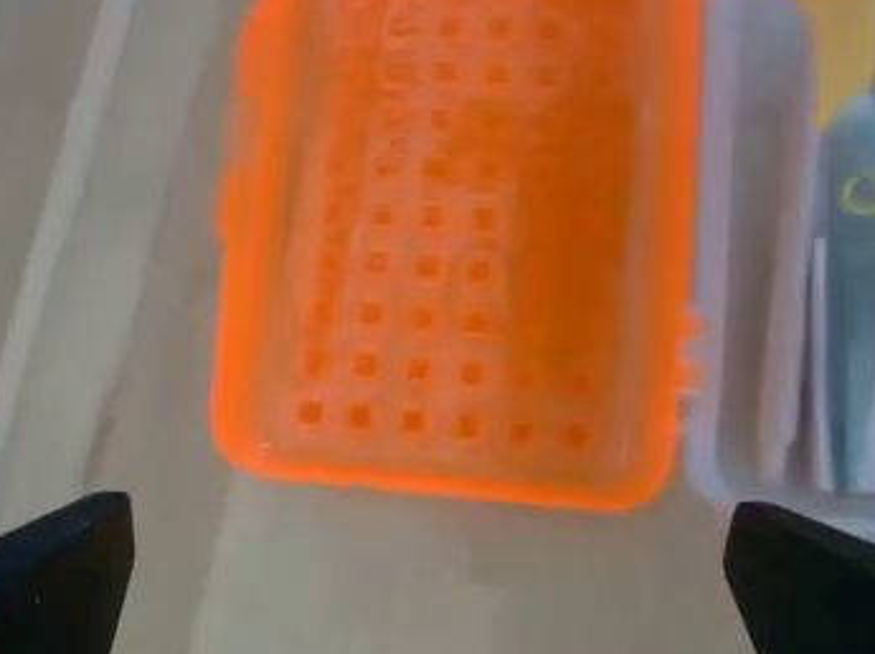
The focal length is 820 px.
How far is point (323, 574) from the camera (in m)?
0.27
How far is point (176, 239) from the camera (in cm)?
29.1
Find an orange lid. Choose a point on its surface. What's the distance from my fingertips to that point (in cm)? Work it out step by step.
Where the fingertips would meet: at (433, 542), depth ≈ 11.0 cm
Orange lid: at (460, 191), depth ≈ 27.4 cm
Forward = object depth - fingertip depth = 27.4 - 11.0 = 16.4 cm
Right of the fingertips ≈ 2.4 cm
Down from the fingertips ≈ -8.8 cm
Total distance = √(forward² + right² + down²) = √(16.4² + 2.4² + (-8.8)²) = 18.8 cm
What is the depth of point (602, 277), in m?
0.26
